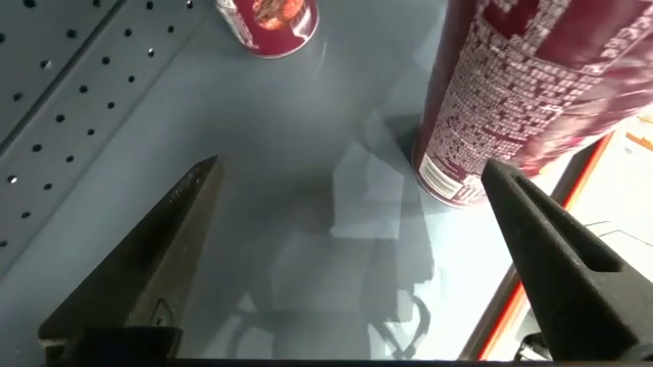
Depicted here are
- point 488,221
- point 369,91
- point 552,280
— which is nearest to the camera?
point 552,280

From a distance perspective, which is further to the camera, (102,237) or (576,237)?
(102,237)

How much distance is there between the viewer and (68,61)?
0.680ft

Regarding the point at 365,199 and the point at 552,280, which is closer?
the point at 552,280

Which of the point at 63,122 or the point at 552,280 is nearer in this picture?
the point at 552,280

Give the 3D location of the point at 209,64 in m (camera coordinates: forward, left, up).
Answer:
(0.256, 0.089, 0.092)

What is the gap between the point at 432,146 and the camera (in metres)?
0.15

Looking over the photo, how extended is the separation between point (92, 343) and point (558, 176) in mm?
231

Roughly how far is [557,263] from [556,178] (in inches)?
5.58

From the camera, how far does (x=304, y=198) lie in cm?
21.8

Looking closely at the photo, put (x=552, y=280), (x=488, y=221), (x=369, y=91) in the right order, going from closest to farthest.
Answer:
(x=552, y=280) < (x=488, y=221) < (x=369, y=91)

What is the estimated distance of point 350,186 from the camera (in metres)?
0.21

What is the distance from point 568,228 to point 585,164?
142 millimetres

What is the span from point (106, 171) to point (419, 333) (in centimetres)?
24.5

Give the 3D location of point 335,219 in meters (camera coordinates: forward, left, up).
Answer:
(0.211, -0.006, -0.022)

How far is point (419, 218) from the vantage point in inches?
8.01

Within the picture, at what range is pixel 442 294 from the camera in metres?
0.19

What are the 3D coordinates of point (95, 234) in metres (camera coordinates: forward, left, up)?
(0.238, 0.166, -0.036)

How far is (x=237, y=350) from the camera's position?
0.20 m

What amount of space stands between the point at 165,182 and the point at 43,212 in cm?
9.5

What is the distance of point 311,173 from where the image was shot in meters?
0.22

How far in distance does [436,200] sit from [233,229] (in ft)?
0.43

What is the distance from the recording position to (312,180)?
0.22 meters
